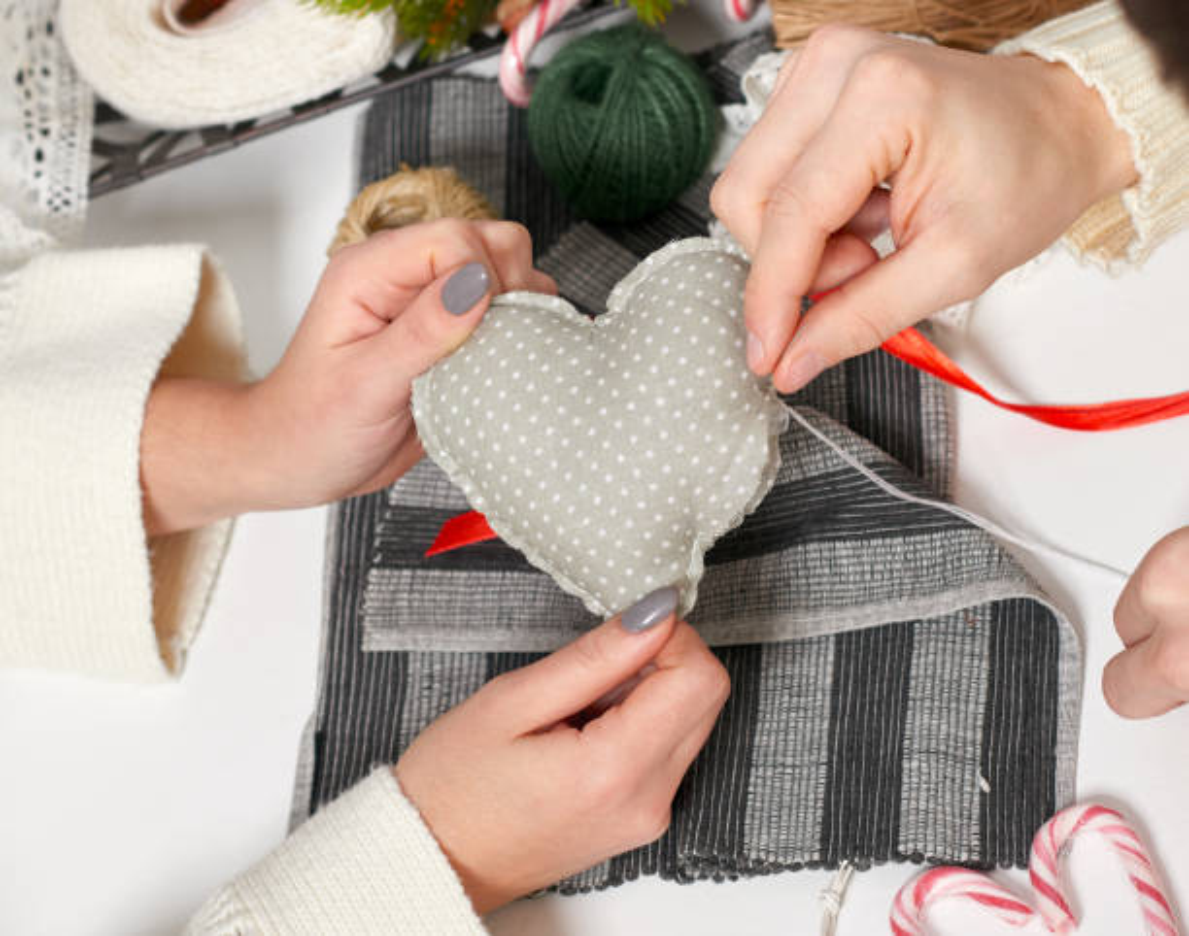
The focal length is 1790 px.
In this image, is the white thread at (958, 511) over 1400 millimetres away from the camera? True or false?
false
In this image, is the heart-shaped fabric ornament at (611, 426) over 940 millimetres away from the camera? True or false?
false
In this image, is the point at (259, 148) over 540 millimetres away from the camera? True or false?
true
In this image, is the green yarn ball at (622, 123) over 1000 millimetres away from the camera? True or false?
false
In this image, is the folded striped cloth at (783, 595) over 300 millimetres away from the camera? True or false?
true
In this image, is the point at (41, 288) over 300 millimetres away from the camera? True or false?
true
